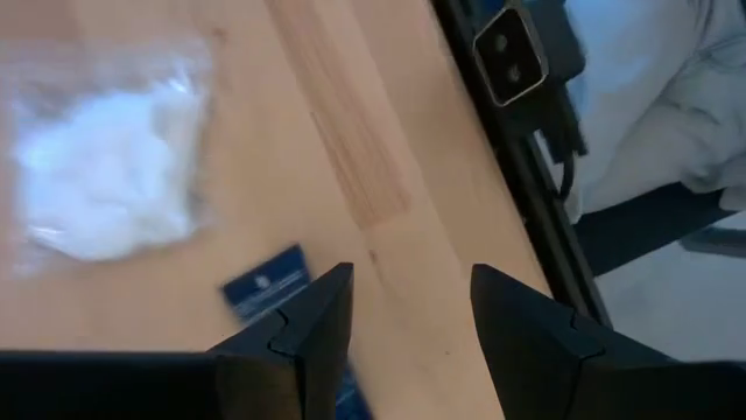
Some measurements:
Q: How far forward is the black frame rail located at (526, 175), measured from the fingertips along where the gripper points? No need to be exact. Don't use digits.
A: Twelve centimetres
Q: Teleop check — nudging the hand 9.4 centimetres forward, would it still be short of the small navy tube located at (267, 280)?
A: No
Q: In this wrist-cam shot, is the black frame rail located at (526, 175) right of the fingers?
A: Yes
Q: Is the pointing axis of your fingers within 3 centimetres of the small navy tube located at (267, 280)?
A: No
